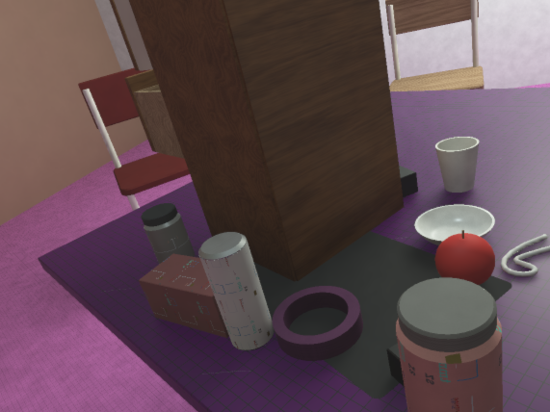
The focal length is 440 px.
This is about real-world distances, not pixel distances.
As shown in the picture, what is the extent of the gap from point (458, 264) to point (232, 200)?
1.051 ft

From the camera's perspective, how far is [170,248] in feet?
2.320

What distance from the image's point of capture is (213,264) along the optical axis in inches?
17.98

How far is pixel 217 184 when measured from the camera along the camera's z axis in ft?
2.190

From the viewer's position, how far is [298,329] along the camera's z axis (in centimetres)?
52.1

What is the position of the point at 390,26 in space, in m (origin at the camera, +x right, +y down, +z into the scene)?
(0.580, -0.897, 2.267)

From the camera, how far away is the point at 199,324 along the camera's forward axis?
21.97 inches

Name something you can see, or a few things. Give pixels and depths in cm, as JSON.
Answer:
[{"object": "jar", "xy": [167, 232], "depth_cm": 69.7}, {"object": "cup", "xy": [458, 163], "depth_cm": 70.4}]

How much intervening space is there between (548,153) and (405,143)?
29.3cm

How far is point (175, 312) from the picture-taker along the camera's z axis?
22.70 inches

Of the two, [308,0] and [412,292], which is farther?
[308,0]

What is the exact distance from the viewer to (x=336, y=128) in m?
0.604

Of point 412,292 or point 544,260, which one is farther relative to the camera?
point 544,260

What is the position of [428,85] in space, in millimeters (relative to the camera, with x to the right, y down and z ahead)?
(721, -566, 2110)

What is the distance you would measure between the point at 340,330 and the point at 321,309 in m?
0.079

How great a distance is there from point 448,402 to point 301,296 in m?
0.264

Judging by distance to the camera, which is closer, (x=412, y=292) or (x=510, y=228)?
(x=412, y=292)

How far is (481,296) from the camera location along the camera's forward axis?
0.955 ft
